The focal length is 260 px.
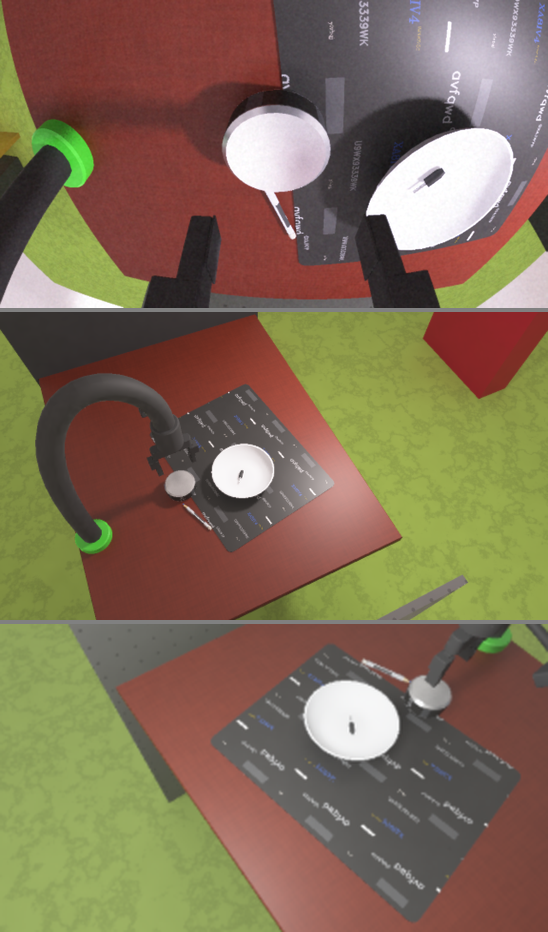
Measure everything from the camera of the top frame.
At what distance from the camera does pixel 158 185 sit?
0.917ft

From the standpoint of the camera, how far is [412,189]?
0.26 m

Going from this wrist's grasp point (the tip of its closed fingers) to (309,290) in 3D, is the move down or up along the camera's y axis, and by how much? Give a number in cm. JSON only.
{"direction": "down", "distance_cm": 21.2}

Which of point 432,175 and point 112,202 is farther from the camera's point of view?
point 112,202

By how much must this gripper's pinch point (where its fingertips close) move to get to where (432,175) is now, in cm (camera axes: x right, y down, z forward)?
(15.8, -1.9, 10.4)

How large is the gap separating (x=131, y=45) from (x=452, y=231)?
1.309 feet

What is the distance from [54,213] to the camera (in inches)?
76.60

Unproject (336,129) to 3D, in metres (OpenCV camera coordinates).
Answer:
(0.055, -0.021, 0.226)

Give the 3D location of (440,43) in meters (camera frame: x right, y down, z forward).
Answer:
(0.134, -0.089, 0.170)

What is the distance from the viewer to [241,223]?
315mm

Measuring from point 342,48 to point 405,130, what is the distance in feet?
0.33

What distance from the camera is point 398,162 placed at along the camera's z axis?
20.1 cm

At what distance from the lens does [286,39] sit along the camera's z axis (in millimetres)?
180

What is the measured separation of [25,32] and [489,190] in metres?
0.54

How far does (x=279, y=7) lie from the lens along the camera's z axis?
0.17 meters

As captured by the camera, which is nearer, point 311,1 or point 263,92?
point 311,1

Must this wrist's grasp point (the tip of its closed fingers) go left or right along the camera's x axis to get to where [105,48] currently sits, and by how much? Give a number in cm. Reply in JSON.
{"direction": "left", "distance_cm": 15.4}

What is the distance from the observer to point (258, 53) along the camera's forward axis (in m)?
0.19

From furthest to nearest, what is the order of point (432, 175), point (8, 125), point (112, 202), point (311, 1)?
point (8, 125), point (112, 202), point (432, 175), point (311, 1)

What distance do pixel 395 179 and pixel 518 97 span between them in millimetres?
170

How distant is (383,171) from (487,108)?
13.1 centimetres

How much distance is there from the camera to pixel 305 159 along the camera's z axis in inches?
7.95

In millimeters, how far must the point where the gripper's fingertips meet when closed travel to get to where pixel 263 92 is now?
107

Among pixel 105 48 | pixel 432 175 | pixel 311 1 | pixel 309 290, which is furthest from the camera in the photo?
pixel 309 290

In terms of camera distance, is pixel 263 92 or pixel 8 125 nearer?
pixel 263 92

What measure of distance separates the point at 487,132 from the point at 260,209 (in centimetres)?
24.8

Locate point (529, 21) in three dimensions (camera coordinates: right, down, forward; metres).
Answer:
(0.239, -0.124, 0.139)
